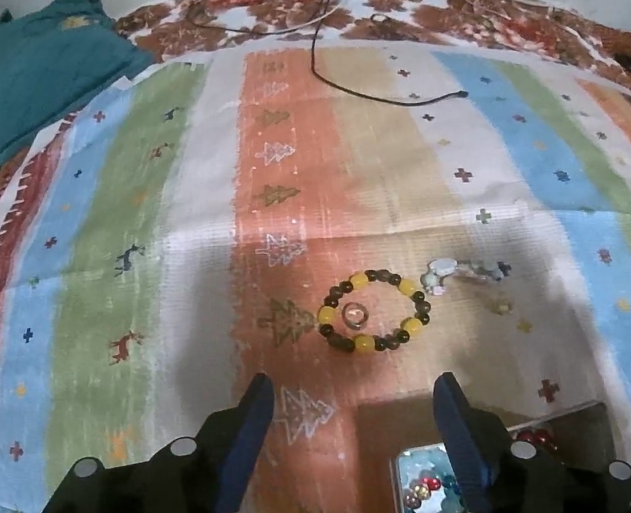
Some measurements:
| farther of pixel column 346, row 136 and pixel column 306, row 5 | pixel column 306, row 5 |
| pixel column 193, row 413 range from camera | 21.3 cm |
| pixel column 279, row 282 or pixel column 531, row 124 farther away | pixel column 531, row 124 |
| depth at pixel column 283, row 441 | 19.9 cm |
